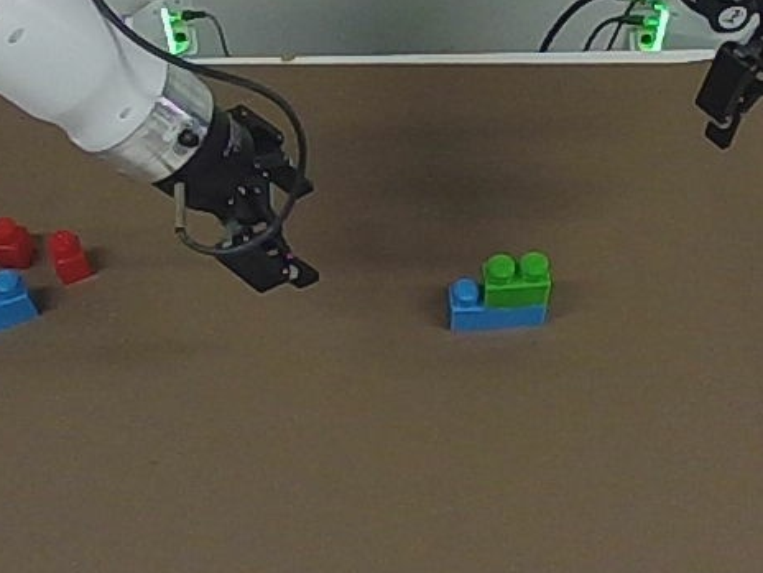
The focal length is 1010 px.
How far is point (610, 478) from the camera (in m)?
0.93
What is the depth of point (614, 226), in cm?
110.6
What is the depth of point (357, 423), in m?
0.96
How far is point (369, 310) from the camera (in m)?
1.04
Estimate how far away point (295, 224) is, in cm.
109.8
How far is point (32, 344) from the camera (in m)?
1.00
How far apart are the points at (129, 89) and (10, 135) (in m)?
0.59
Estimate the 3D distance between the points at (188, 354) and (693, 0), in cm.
79.6
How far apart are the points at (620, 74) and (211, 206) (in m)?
0.67
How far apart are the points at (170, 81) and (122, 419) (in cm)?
41.4
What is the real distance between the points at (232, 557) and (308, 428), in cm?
13.6
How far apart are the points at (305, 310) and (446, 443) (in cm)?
20.6
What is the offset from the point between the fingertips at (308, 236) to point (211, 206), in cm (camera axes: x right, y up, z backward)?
-5.9, 2.0, 11.1
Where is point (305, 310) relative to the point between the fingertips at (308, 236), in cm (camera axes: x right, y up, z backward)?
-2.4, -7.2, -18.1
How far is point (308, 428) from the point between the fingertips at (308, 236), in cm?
20.7
